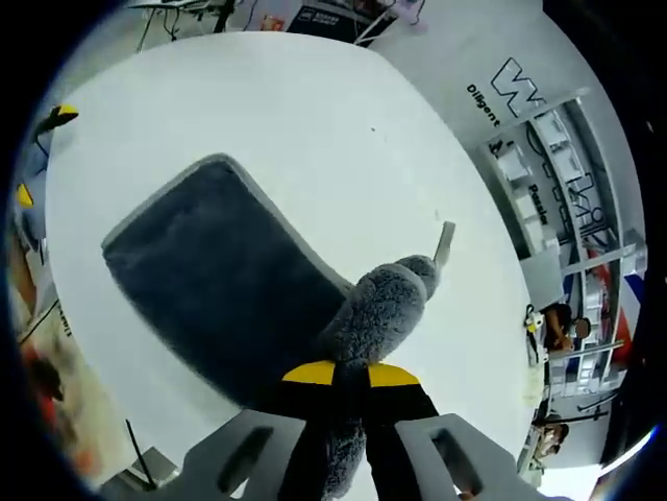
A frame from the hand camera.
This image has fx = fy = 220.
Q1. What depth would a depth sensor at the camera report for the point at (461,122)? Tell me briefly.
A1. I'd estimate 73.0 inches.

Q2. Depth check: which is nearer the camera, the point at (445,317) or the point at (271,328)? Tell me briefly.
A2. I'd say the point at (271,328).

Q3. From the camera's point of view, how much farther is the point at (320,74) than the point at (291,109)? Tell me briefly.
A3. Depth difference is 2.9 inches.

Q4. If you stretched a string from the point at (461,122) straight to the point at (462,201), how long would it be? Tell me briefly.
A4. It's about 83.0 inches.

Q5. How long would a straight line from the point at (350,156) to the point at (291,109) be? Tell me briefly.
A5. It's about 5.1 inches.

Q6. Which sits closer to the camera, the point at (462,201) or the point at (350,156), in this frame? Tell me briefly.
A6. It looks like the point at (350,156) is nearer.

Q7. How distant is the point at (271,328) from the point at (320,74)? Tell me briefly.
A7. Just about 20.2 inches.

